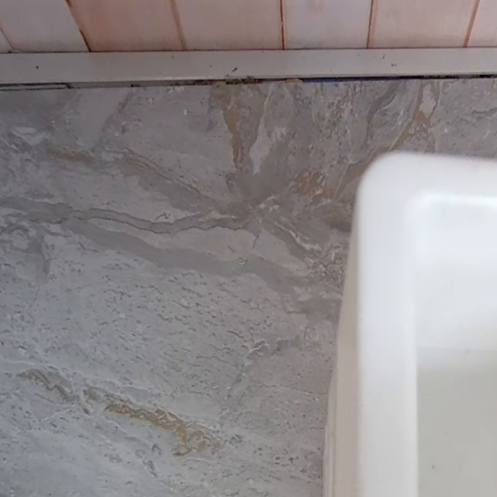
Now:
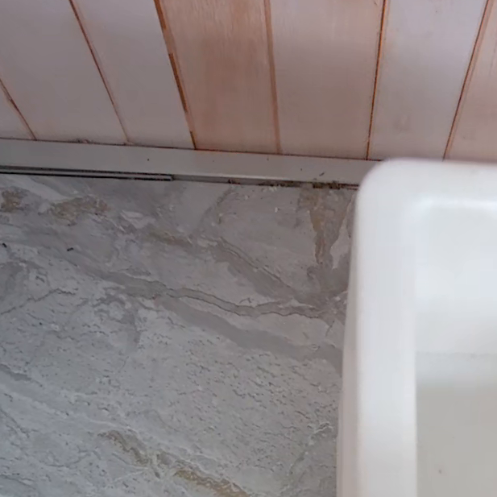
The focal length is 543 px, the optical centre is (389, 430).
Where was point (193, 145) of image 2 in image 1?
[86, 47]
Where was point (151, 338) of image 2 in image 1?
[61, 267]
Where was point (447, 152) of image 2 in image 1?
[371, 34]
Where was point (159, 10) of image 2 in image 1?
out of view
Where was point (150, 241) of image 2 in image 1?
[48, 159]
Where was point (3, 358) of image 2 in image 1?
out of view
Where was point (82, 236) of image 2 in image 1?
out of view
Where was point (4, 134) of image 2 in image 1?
out of view
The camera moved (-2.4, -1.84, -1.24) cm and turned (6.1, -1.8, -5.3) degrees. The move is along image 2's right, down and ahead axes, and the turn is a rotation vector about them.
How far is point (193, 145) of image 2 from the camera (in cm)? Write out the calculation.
Match in image 1: (86, 47)
Lens distortion: small, but non-square pixels can throw off triangulation
Estimated depth ~ 41.6 cm
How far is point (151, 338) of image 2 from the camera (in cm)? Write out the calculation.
Match in image 1: (61, 267)
Lens distortion: small, but non-square pixels can throw off triangulation
Estimated depth ~ 36.4 cm
